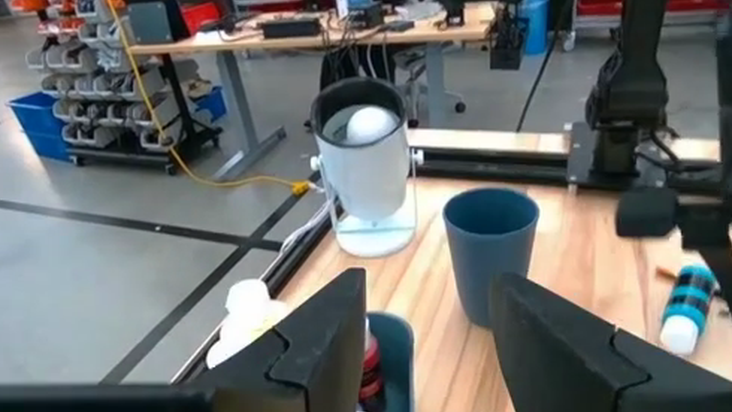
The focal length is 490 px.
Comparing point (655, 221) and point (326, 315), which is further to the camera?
point (655, 221)

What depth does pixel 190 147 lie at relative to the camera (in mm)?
3045

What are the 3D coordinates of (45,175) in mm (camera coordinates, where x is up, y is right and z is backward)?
(197, -2063, -3180)

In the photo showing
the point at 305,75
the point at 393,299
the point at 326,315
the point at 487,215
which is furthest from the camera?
the point at 305,75

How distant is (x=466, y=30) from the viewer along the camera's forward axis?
6.163ft

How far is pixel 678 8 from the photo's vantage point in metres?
3.606

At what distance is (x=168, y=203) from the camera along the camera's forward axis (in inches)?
103.44

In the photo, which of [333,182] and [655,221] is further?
[333,182]

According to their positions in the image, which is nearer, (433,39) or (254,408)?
(254,408)

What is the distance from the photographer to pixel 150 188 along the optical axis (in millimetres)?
2820

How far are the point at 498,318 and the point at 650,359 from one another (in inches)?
1.44

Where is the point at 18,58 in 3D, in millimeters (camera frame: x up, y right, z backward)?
(1618, -3816, -5441)

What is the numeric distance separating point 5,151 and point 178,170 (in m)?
1.685

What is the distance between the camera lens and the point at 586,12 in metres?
3.968

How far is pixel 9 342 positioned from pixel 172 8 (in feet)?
5.299

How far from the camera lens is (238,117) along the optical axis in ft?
9.750

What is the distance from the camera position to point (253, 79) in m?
4.487

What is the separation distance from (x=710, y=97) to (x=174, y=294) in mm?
3162

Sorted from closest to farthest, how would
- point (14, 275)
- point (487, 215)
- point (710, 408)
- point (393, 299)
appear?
point (710, 408)
point (487, 215)
point (393, 299)
point (14, 275)

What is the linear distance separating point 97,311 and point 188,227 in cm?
58.3

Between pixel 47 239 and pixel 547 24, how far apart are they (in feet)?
12.128

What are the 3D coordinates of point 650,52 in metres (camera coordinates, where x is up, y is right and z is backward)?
(0.179, 0.332, -0.548)

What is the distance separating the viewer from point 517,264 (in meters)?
0.416
